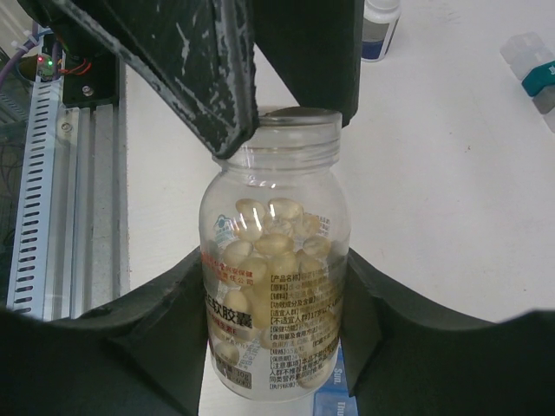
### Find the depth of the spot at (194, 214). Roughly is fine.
378 mm

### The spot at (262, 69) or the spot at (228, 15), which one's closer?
The spot at (228, 15)

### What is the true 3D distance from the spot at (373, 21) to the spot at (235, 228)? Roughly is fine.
406 mm

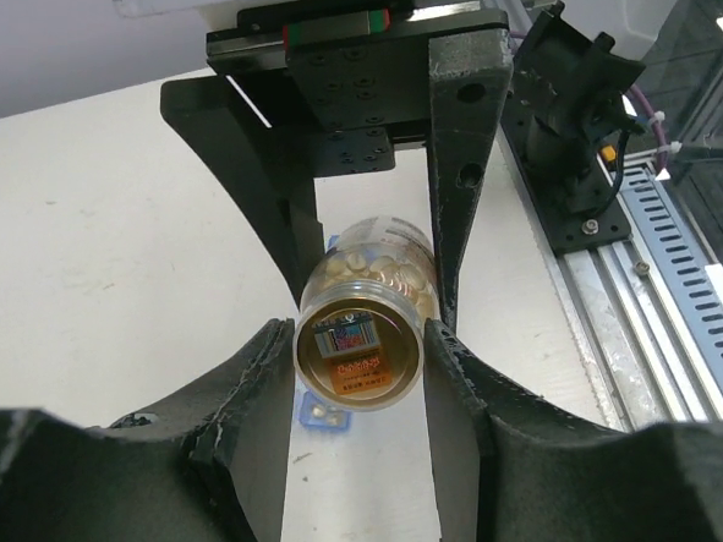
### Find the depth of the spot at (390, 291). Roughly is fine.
148 mm

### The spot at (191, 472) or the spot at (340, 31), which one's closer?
The spot at (191, 472)

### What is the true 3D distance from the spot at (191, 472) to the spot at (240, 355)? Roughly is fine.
52 mm

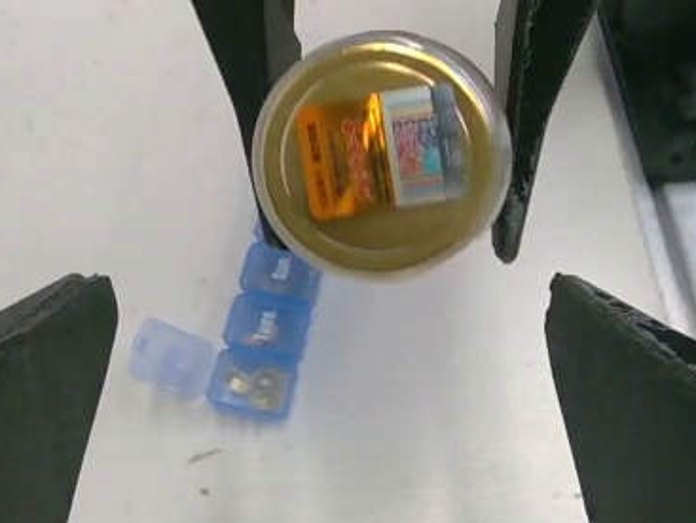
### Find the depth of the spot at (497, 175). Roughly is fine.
118 mm

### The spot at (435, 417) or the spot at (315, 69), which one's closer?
The spot at (315, 69)

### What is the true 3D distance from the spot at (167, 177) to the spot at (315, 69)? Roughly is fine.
320 mm

